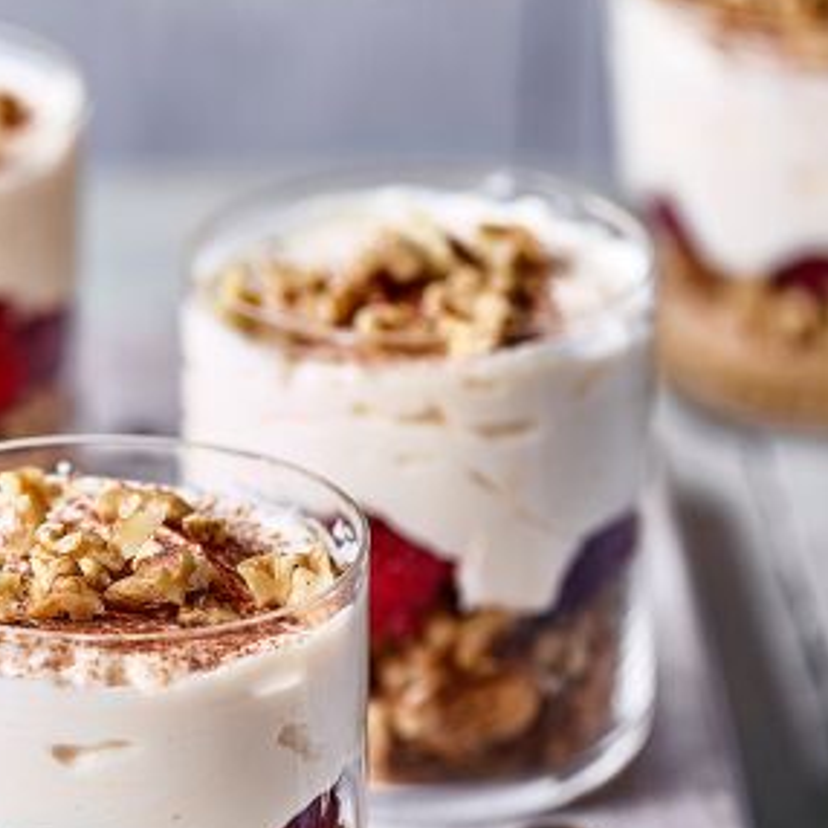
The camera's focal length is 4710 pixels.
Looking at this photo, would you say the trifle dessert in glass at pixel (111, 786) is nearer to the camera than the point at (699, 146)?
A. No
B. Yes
B

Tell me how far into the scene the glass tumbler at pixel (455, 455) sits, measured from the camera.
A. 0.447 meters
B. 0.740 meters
B

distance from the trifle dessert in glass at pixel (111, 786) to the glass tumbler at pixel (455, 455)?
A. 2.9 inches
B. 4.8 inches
B

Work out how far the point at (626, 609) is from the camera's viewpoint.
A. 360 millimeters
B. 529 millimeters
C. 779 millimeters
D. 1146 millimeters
C

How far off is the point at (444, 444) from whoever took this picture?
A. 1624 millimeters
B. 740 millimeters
B

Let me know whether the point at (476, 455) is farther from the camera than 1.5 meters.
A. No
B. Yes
A

